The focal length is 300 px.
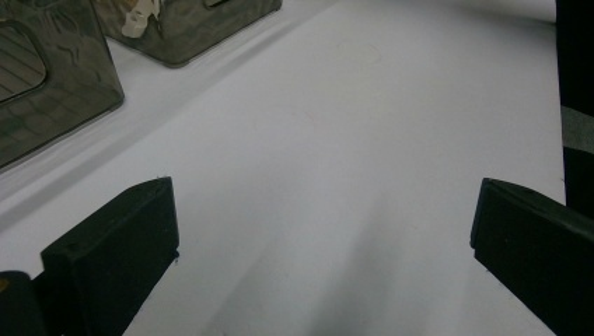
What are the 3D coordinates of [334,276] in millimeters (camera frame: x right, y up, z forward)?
(17, -49, 135)

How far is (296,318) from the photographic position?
0.122 meters

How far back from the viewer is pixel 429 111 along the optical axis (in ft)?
0.736

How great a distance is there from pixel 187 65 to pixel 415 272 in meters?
0.202

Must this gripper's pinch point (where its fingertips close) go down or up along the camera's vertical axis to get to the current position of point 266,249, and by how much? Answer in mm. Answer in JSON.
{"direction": "down", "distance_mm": 31}

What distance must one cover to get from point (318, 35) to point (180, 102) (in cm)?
14.9

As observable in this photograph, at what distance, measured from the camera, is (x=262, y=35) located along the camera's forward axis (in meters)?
0.266

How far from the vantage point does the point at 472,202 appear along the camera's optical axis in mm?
173

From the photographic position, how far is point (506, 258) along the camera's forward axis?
75mm

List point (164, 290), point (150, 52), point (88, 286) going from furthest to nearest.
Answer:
point (150, 52)
point (164, 290)
point (88, 286)

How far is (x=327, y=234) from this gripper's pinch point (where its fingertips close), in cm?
4.5

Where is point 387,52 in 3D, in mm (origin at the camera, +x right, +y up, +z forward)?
(83, 104, 273)

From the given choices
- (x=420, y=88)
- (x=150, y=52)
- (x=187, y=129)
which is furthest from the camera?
(x=420, y=88)

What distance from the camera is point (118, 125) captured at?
7.01 inches

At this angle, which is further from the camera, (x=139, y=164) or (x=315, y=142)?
(x=315, y=142)

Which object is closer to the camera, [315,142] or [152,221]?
[152,221]

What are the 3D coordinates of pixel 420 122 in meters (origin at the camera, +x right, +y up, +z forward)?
(0.089, 0.032, 0.214)

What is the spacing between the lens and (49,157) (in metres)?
0.158

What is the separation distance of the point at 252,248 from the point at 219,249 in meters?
0.015

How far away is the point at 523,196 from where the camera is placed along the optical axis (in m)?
0.072

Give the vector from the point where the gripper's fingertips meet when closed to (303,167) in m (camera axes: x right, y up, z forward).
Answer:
(-0.006, 0.007, 0.062)

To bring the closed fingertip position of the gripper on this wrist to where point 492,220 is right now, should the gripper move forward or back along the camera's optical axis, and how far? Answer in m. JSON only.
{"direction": "back", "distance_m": 0.035}

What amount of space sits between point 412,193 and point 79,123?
0.633 ft

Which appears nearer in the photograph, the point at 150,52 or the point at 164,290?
the point at 164,290

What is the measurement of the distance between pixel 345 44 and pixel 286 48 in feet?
0.186

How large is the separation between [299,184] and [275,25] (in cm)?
18.2

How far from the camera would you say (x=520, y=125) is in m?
0.228
